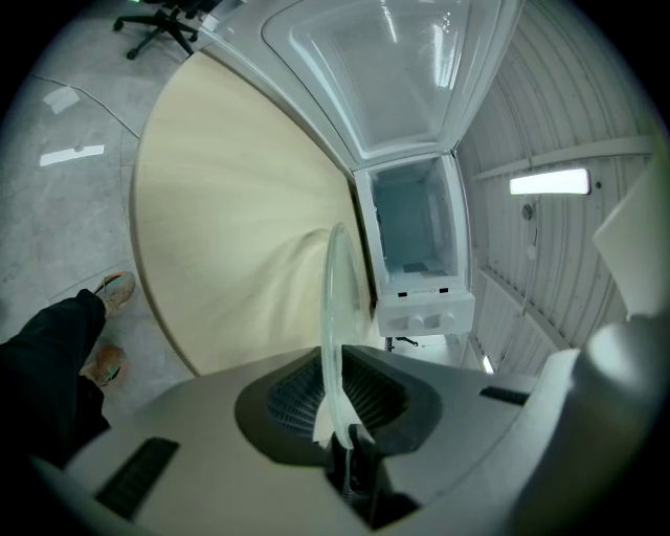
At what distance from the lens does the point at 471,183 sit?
232.4cm

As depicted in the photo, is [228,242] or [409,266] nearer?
[228,242]

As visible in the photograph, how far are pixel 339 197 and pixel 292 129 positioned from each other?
14.8cm

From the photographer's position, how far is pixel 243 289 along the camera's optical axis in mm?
83

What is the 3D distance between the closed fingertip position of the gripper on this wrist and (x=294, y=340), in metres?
0.045

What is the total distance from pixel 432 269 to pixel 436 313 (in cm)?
13.7

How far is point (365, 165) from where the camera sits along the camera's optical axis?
12.25 inches

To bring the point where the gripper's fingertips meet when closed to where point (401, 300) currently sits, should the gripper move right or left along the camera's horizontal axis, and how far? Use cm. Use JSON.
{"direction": "right", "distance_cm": 15.7}

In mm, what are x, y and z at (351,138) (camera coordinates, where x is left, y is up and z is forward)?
(-28, 207, 210)

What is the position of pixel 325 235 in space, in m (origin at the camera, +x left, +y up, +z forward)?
(0.011, 0.042, 0.198)

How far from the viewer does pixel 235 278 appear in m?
0.079

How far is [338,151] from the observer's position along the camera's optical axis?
0.799 feet

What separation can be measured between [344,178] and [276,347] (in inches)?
14.16

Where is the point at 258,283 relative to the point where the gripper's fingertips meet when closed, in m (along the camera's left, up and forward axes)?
(0.056, 0.044, -0.016)

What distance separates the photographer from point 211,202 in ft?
0.224

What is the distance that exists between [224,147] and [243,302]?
0.098 metres

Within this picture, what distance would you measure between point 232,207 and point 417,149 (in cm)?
34.9

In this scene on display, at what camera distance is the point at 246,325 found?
81mm

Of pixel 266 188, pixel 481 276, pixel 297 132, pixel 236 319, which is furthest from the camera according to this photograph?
pixel 481 276

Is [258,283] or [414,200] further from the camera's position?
[414,200]

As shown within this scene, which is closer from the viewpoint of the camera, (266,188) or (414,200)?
(266,188)

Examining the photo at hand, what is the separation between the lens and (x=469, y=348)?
309.1cm

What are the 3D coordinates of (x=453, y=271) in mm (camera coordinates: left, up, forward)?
(-291, -8, 331)

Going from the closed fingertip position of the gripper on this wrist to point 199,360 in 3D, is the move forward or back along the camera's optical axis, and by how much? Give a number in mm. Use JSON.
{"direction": "back", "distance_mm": 58}

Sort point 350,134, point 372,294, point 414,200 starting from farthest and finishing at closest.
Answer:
point 414,200
point 372,294
point 350,134

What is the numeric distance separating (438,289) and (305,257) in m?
0.344

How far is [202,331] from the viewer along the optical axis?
0.058 meters
